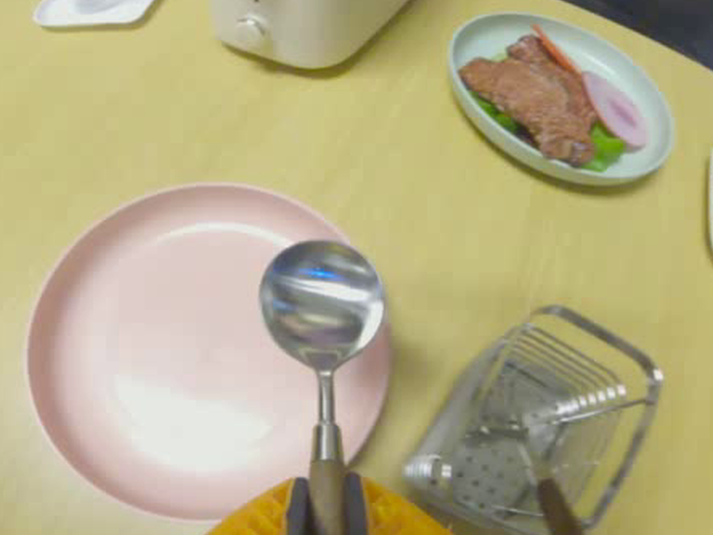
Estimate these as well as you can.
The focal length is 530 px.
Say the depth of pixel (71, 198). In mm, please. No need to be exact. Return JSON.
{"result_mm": 335}
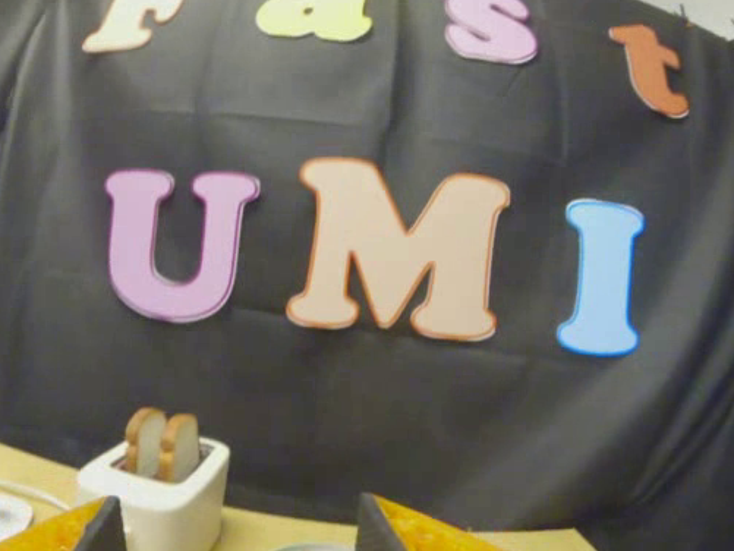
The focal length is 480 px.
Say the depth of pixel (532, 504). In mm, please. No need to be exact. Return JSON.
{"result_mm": 735}
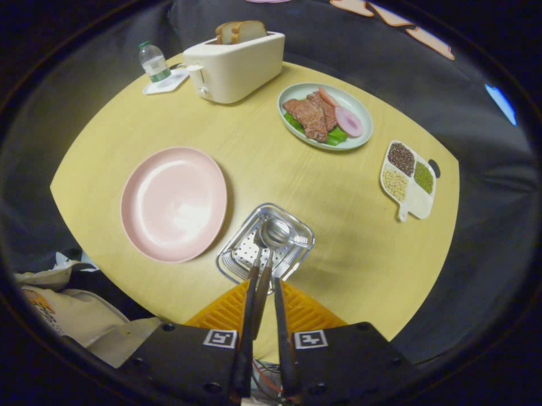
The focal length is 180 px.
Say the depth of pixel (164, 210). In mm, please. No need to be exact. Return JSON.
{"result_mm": 288}
